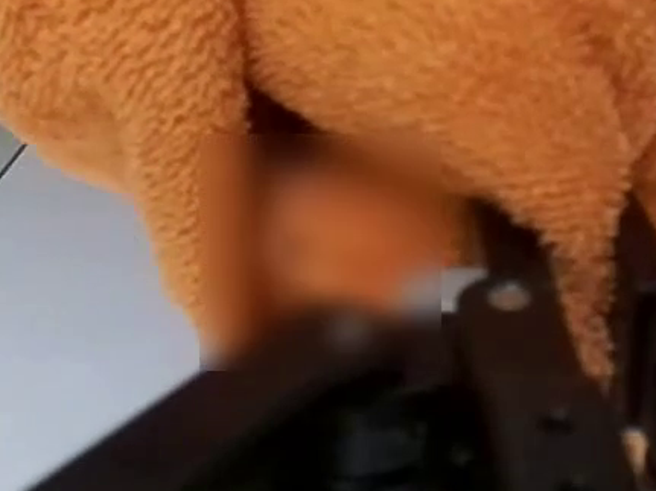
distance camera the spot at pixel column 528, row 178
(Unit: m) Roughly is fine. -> 0.14m
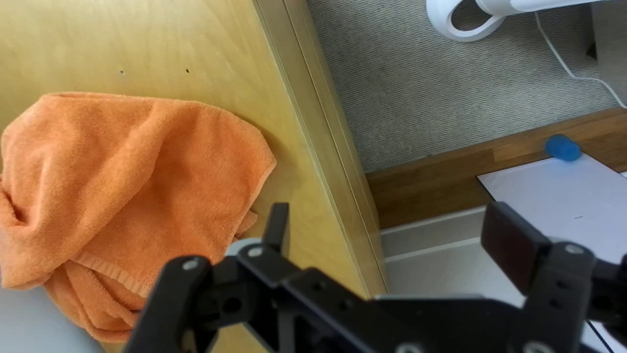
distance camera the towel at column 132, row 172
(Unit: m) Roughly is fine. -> 0.39m
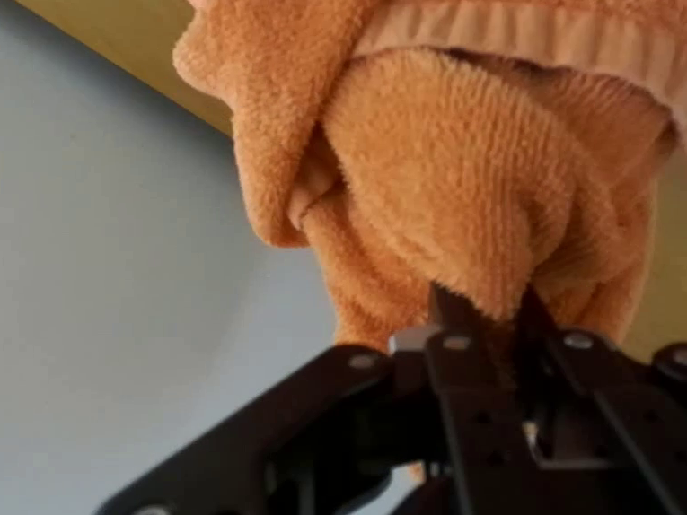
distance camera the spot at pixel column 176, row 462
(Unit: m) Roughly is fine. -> 0.10m
